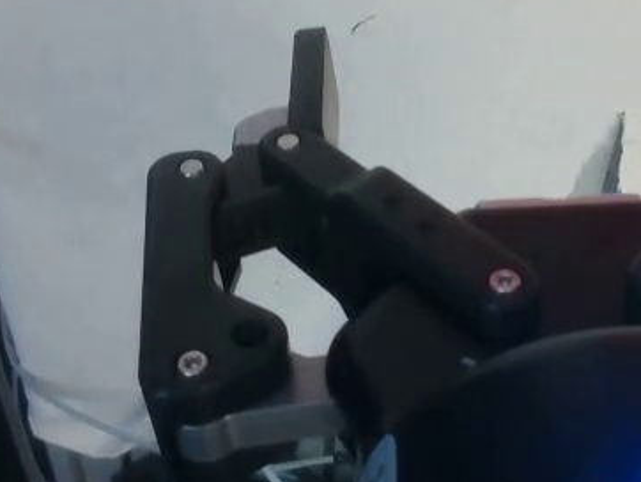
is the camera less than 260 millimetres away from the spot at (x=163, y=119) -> Nope
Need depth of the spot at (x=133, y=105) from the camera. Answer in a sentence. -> The distance between the camera and the spot at (x=133, y=105) comes out to 603 millimetres.
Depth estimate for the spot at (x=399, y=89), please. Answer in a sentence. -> Measured from the camera, the spot at (x=399, y=89) is 583 millimetres away.
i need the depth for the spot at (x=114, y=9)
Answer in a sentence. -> Measured from the camera, the spot at (x=114, y=9) is 556 millimetres away.
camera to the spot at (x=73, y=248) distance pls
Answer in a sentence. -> The distance between the camera and the spot at (x=73, y=248) comes out to 692 millimetres.
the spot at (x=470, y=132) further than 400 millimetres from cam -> Yep
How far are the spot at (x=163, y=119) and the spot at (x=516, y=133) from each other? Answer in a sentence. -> The real-world distance between the spot at (x=163, y=119) and the spot at (x=516, y=133) is approximately 198 millimetres.
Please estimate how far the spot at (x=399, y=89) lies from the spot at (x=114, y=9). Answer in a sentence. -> Going straight from the spot at (x=399, y=89) to the spot at (x=114, y=9) covers 155 millimetres.
